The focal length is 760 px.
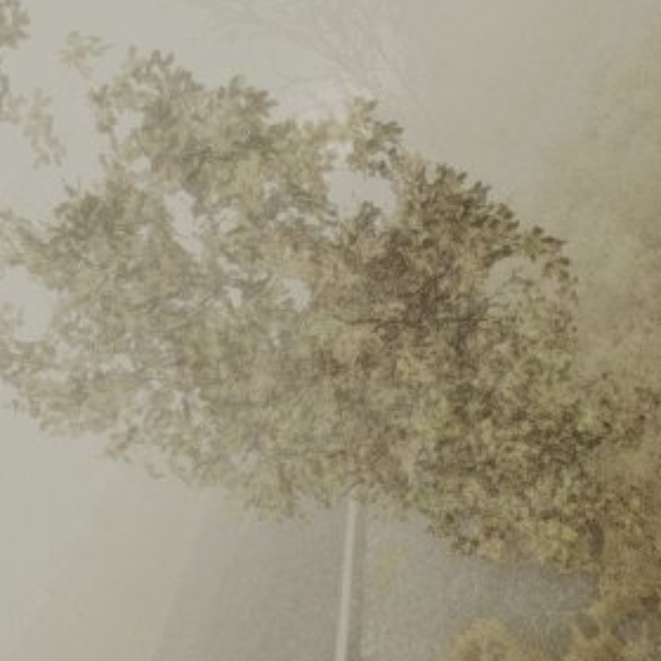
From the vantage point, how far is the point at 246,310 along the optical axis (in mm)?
6549

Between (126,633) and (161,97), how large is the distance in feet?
51.8

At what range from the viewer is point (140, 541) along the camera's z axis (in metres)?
25.2

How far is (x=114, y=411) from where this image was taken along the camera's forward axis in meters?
8.53

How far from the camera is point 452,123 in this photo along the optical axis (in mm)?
23428

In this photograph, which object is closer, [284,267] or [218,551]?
[284,267]

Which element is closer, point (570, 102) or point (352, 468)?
point (352, 468)

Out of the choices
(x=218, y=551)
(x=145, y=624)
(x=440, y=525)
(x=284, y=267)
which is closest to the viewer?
(x=284, y=267)

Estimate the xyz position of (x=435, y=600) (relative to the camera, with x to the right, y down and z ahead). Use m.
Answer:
(1.15, 2.97, 7.78)

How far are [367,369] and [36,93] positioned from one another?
3398 mm

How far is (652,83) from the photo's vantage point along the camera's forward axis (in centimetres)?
1096

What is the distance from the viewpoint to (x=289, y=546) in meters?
12.2

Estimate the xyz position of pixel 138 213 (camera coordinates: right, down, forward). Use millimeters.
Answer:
(-1527, -867, 6538)

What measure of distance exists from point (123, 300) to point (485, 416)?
3.20 meters

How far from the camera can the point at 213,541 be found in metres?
16.7

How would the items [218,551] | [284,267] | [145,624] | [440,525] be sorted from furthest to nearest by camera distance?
[145,624] > [218,551] > [440,525] > [284,267]

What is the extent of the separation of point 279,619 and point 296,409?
15.8 ft

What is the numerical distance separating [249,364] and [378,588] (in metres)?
3.20

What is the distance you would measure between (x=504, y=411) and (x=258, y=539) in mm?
9518

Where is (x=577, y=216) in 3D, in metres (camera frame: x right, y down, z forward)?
(3.52, -1.52, 10.87)
